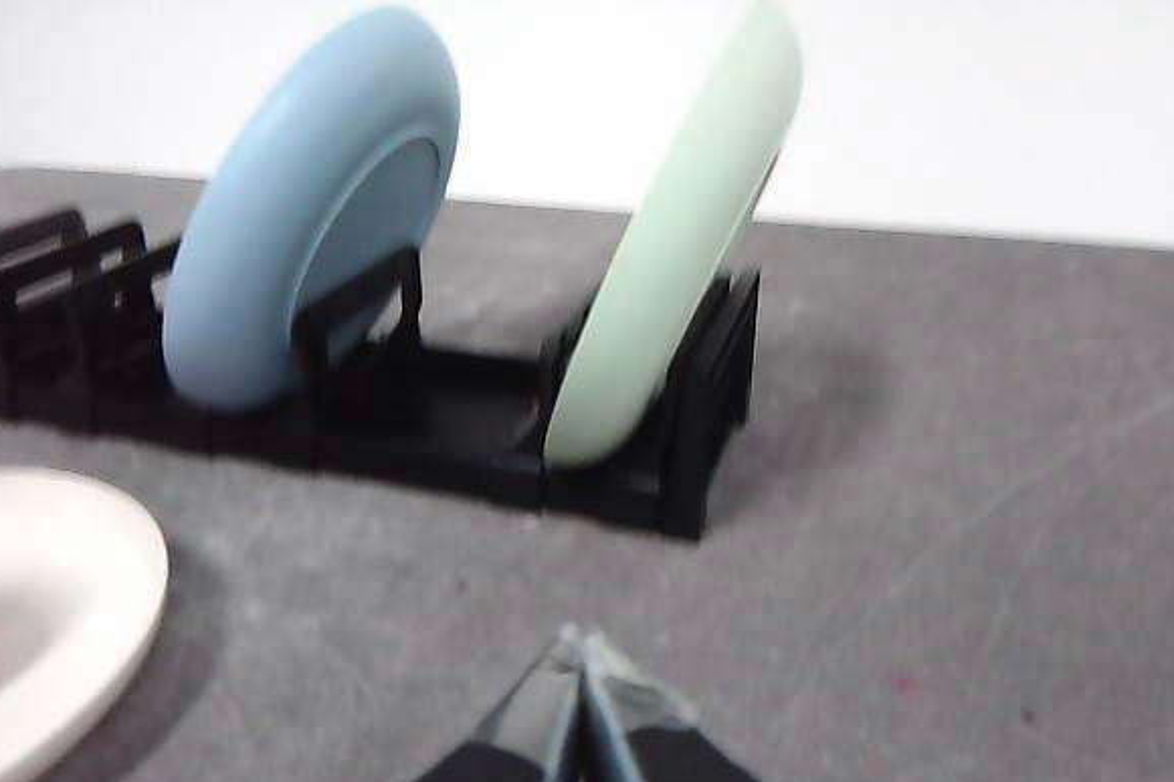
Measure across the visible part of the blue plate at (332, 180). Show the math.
True size ≈ 18.4 cm
Opposite edges: (178, 391), (440, 42)
Apparent size = √((440 − 178)² + (391 − 42)²) = 436 px
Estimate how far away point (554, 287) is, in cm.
63.0
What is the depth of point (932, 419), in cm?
45.6
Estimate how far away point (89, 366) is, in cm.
44.2
